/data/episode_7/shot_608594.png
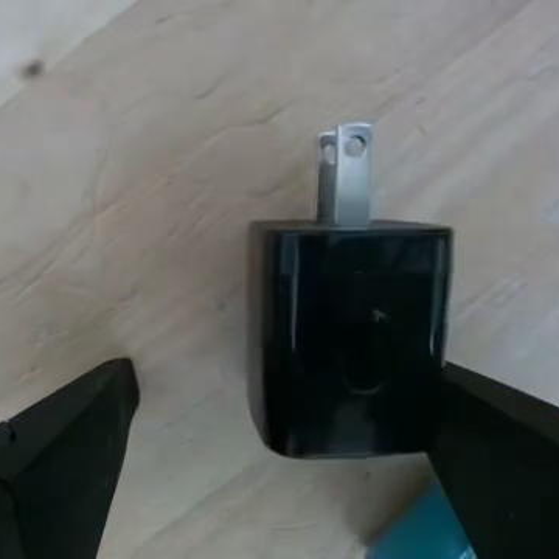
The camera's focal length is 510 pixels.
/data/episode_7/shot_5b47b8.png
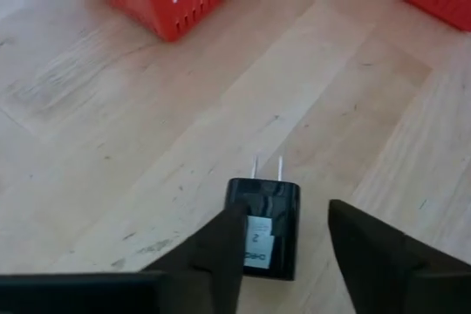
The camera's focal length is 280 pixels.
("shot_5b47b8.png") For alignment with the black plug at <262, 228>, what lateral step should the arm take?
left: 0.4 in
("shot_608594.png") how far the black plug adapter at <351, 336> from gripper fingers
1.2 in
